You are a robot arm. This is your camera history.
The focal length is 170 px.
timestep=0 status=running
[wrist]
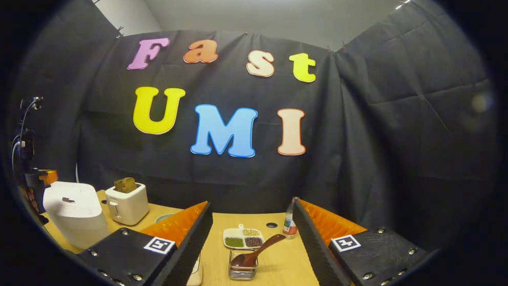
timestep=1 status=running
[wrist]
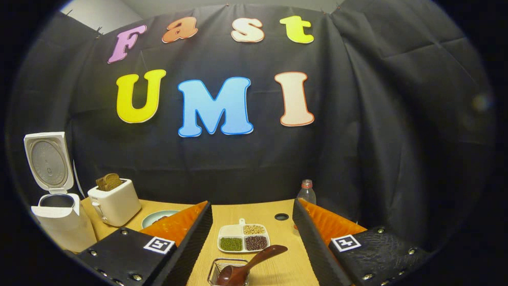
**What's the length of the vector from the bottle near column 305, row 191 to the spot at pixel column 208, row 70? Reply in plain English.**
Measured point to point, the bottle near column 305, row 191 and the spot at pixel column 208, row 70 are 71.6 cm apart.

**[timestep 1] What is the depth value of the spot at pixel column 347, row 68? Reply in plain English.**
The camera sees the spot at pixel column 347, row 68 at a depth of 70.5 cm.

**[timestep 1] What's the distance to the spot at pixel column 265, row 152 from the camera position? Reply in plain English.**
The scene depth at the spot at pixel column 265, row 152 is 75.2 cm.

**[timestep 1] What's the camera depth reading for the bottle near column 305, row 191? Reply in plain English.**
The bottle near column 305, row 191 appears at a camera distance of 41.8 cm.

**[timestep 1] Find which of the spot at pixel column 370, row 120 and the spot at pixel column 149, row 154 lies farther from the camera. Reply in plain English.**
Comparing the spot at pixel column 370, row 120 with the spot at pixel column 149, row 154, the object at greater depth is the spot at pixel column 149, row 154.

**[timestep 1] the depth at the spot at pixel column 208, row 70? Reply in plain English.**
The spot at pixel column 208, row 70 appears at a camera distance of 71.0 cm.

